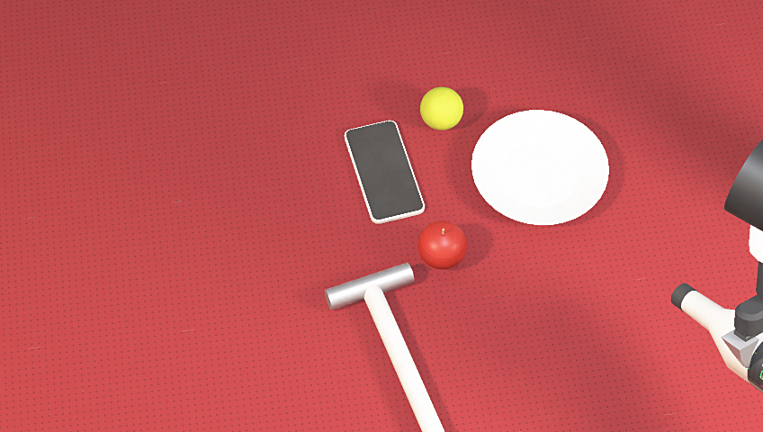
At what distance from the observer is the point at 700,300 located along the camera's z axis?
2315 mm

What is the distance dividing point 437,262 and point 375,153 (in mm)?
198

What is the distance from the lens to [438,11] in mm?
2705

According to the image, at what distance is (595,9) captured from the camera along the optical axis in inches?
106.59

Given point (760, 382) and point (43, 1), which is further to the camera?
point (43, 1)

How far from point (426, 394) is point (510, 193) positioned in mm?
318

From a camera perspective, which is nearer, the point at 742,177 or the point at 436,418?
the point at 742,177

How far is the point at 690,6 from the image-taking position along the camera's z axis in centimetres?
271.1

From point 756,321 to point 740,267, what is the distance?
0.334 meters

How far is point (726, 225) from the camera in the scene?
2526 mm

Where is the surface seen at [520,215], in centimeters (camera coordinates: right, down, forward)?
(17.7, -0.1, 251.2)

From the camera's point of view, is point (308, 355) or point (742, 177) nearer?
point (742, 177)

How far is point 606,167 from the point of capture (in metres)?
2.543

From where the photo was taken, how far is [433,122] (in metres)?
2.568

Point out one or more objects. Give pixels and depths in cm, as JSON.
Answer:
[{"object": "hammer", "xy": [390, 333], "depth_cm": 241.3}, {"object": "ball", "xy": [441, 108], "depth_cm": 255.7}]

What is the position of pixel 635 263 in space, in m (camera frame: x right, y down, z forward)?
(0.322, 0.060, 2.496)

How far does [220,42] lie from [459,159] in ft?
1.219

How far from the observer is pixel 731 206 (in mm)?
2107
